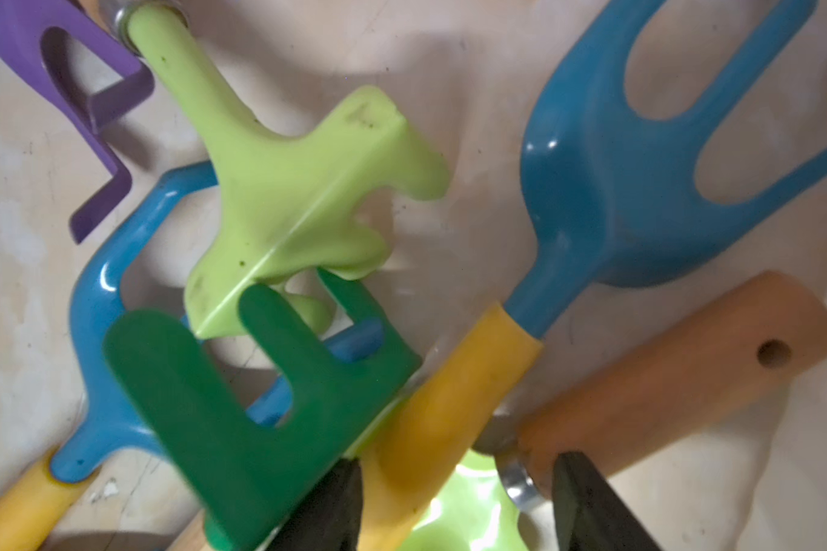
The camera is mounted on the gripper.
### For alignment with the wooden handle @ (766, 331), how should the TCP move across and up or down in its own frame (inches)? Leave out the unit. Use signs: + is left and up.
[-2.9, 1.2]

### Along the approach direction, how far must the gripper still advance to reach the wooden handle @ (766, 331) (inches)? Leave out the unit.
0.7

